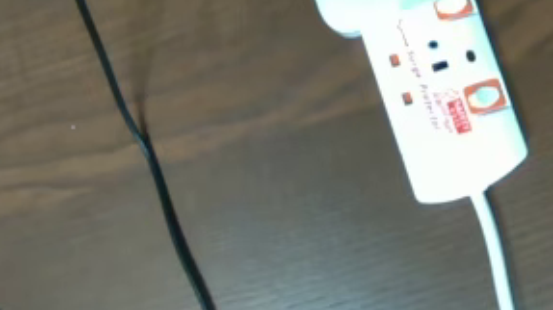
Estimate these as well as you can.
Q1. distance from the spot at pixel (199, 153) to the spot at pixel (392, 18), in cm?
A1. 15.0 cm.

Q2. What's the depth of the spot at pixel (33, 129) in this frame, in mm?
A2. 423 mm.

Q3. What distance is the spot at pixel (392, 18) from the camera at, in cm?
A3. 31.7 cm.

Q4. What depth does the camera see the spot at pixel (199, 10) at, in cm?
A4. 39.2 cm.

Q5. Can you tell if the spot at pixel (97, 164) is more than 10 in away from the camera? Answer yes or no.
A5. Yes.

